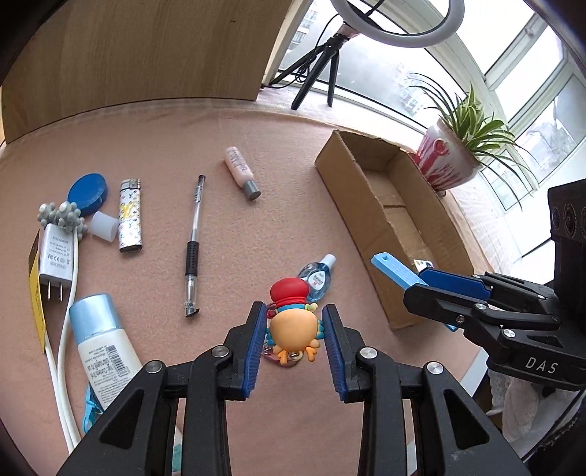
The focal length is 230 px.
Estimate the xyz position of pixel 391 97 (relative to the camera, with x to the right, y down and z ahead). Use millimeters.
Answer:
(339, -534, 604)

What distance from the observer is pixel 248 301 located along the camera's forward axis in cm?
18.8

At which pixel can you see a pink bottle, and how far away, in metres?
[242, 172], 0.230 metres

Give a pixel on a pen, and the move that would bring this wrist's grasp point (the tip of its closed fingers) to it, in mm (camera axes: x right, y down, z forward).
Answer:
(193, 242), offset (-87, -41, 51)

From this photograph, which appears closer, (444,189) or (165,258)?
(165,258)

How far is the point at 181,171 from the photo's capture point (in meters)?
0.221

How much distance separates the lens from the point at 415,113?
0.698 m

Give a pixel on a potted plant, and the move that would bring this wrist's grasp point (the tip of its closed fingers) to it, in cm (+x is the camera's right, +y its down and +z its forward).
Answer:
[449,157], offset (33.0, -23.0, 23.7)

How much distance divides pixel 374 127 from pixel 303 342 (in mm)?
606

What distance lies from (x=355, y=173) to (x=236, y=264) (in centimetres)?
16.5

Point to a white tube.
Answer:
(101,341)

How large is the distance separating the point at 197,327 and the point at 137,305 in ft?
0.179

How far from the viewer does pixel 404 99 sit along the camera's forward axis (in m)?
0.618

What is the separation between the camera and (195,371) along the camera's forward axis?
64mm

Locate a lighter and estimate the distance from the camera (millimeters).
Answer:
(129, 216), 165 millimeters

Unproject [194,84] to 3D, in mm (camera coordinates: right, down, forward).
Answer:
(-170, -281, 279)

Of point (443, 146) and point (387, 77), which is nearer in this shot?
point (443, 146)

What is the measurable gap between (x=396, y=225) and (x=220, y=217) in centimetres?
25.5

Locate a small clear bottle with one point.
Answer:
(319, 276)

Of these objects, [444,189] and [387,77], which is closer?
[444,189]

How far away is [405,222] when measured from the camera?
0.336 metres

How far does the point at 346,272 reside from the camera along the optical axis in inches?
9.62

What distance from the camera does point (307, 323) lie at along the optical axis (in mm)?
110
